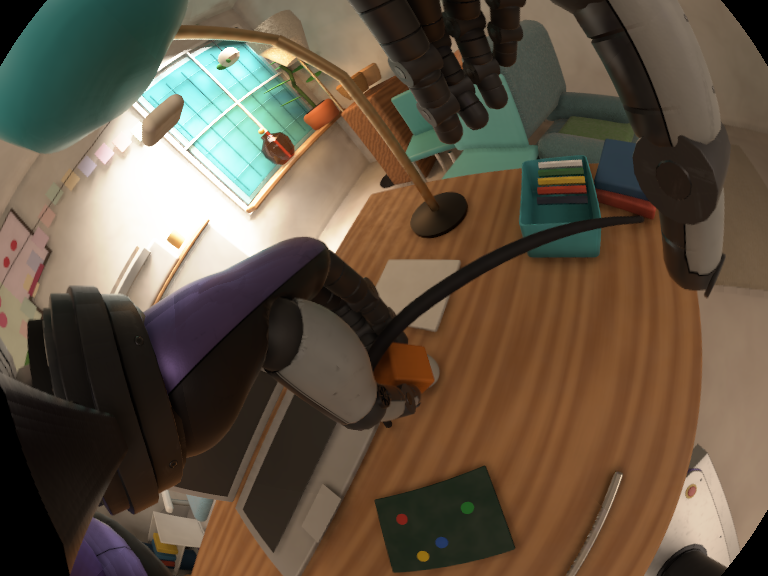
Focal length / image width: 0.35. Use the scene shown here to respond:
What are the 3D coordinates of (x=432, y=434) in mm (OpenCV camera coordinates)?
(87, 261, 423)

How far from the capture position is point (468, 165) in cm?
127.7

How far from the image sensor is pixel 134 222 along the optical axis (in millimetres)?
1502

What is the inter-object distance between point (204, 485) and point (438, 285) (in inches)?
31.59

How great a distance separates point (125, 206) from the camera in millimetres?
1413

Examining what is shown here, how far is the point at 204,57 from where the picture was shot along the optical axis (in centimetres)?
154.9

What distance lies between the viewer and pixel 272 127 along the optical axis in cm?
232.8

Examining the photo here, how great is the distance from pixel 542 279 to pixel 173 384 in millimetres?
552

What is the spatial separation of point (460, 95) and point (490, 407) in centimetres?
43.8

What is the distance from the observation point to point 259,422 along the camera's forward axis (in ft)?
2.039

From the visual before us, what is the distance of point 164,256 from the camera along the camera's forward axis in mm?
1435

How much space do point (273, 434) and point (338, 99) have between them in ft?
11.064

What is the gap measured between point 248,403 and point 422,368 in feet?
1.827

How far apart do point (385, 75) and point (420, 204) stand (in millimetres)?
2363

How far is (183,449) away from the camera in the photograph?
6.5cm

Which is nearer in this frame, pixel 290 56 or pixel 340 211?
pixel 290 56

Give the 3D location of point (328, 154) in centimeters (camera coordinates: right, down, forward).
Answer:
(-68.2, -164.0, 295.7)

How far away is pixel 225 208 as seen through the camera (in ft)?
7.035

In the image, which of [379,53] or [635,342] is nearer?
[635,342]

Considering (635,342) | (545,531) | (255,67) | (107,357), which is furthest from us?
(255,67)

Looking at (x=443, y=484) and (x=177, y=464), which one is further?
(x=443, y=484)

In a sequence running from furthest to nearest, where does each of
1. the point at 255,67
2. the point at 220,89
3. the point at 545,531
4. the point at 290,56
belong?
1. the point at 255,67
2. the point at 220,89
3. the point at 290,56
4. the point at 545,531

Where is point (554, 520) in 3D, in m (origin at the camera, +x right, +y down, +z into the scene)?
(0.248, 0.339, 0.225)
